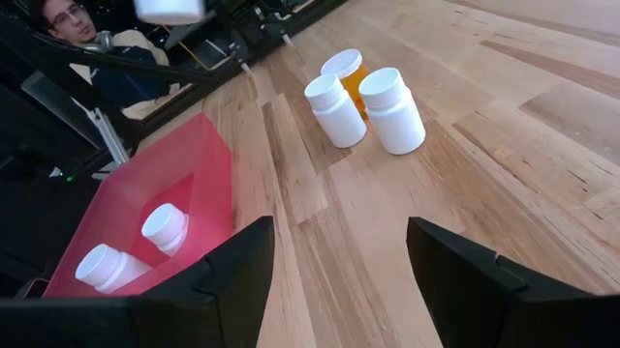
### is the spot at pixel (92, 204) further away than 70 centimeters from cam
No

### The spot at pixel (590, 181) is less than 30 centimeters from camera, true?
Yes

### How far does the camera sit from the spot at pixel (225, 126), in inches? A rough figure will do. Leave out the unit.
21

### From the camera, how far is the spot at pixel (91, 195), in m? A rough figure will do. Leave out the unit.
0.79

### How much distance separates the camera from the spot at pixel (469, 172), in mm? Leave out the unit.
241

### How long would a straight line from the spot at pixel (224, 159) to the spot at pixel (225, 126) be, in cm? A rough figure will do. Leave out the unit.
15

